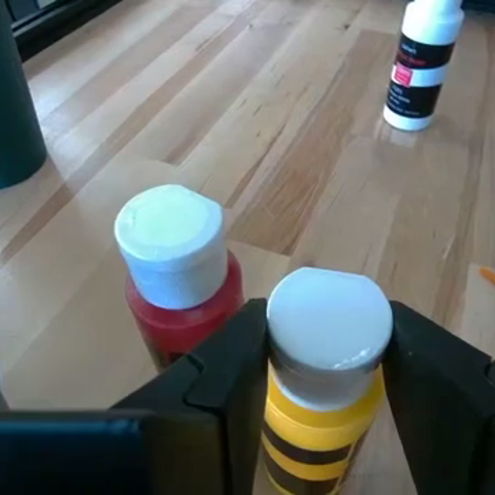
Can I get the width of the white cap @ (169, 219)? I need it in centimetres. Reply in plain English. The span of the white cap @ (169, 219) from edge to edge is 2.4cm.
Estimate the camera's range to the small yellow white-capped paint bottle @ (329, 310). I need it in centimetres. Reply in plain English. The small yellow white-capped paint bottle @ (329, 310) is at a depth of 9.4cm.
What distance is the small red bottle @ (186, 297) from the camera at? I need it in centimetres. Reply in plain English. The small red bottle @ (186, 297) lies at roughly 11.6cm from the camera.
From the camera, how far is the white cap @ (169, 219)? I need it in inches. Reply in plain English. The white cap @ (169, 219) has a depth from the camera of 4.3in.
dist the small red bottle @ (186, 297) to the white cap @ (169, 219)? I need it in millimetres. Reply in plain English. The vector from the small red bottle @ (186, 297) to the white cap @ (169, 219) has a length of 21mm.
